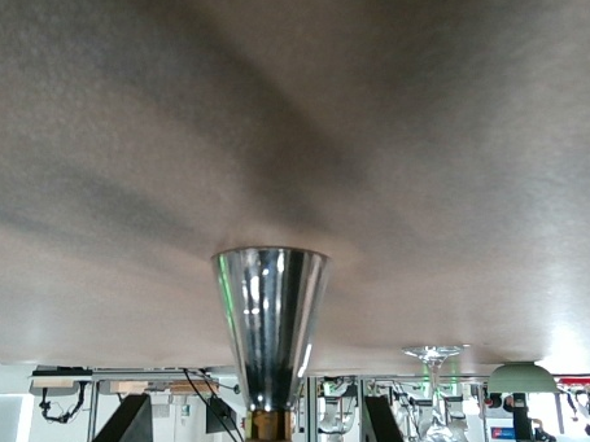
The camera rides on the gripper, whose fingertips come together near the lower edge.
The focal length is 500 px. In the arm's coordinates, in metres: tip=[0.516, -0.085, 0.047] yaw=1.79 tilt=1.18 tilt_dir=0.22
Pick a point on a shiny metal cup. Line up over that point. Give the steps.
Shiny metal cup: pixel (272, 287)
Spot straight below the gripper: (255, 271)
Gap right in the picture ≈ 0.007 m
Gap up in the picture ≈ 0.023 m (measured in the arm's xy plane; from this camera angle, the point appears below the landing spot)
Picture right, in the arm's axes = (cos(yaw), sin(yaw)) = (cos(1.79), sin(1.79)) = (-0.217, 0.976)
Picture up, in the arm's axes = (-sin(yaw), cos(yaw)) = (-0.976, -0.217)
Move = gap right * picture right + gap up * picture up = 0.007 * (-0.217, 0.976) + 0.023 * (-0.976, -0.217) = (-0.024, 0.002) m
Target = tip + move = (0.516, -0.085) + (-0.024, 0.002) = (0.492, -0.083) m
Length of the move = sqrt((-0.024)^2 + 0.002^2) = 0.024 m
Already lined up (within 0.02 m)? 0.024 >= 0.02, so no
